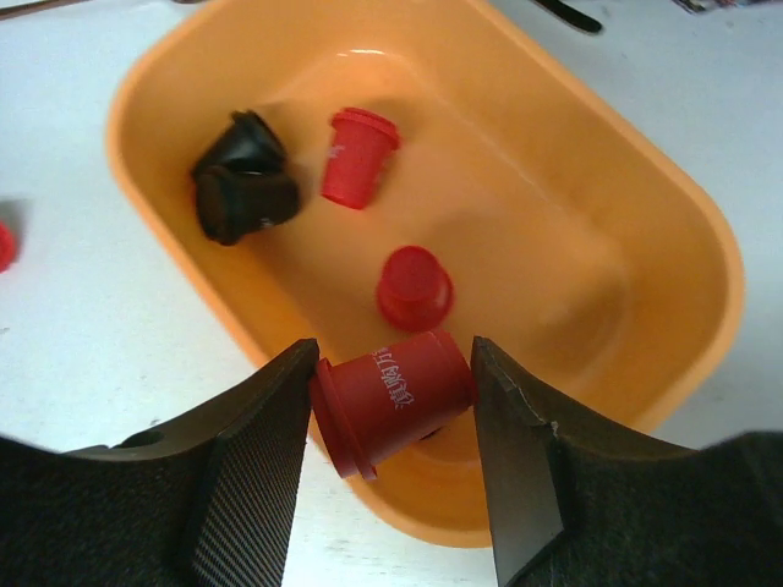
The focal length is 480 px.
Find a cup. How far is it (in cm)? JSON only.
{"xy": [387, 398], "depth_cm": 12.3}
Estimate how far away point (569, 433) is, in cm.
7.7
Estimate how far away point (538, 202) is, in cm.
24.1
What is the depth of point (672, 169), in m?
0.175
